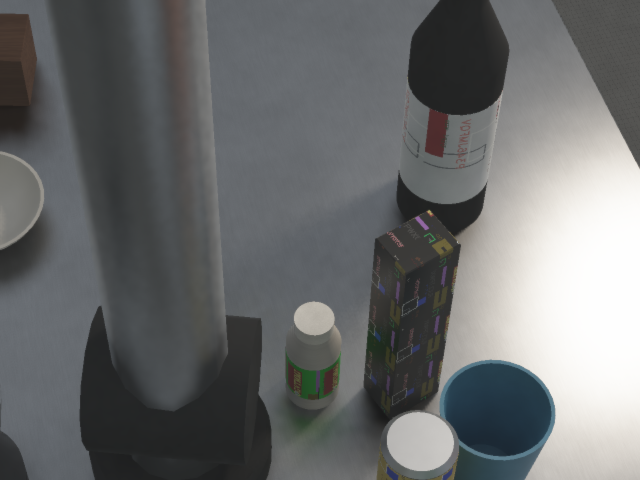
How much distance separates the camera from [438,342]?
1114 millimetres

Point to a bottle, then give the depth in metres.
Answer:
(313, 357), 1.111 metres

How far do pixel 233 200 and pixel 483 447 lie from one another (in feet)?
1.032

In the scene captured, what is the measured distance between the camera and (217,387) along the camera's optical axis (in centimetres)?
100.5

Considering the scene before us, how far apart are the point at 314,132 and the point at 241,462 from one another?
39.6 cm

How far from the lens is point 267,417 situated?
112.5 cm

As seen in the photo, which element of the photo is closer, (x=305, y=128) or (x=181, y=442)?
(x=181, y=442)

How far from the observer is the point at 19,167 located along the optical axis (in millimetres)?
1281

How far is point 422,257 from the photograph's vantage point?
3.333 ft

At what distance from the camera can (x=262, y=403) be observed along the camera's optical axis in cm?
113.2

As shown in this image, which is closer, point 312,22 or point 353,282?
point 353,282

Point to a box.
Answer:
(409,312)

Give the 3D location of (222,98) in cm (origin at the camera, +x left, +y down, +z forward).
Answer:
(8.9, -12.9, 136.4)

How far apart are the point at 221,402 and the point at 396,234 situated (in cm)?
16.6

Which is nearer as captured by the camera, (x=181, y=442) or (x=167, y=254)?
(x=167, y=254)

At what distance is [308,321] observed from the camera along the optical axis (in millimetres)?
1101

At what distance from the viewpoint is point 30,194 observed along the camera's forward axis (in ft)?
4.177

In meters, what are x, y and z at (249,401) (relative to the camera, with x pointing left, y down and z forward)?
(0.049, 0.111, 1.029)

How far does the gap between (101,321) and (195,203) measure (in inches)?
8.60
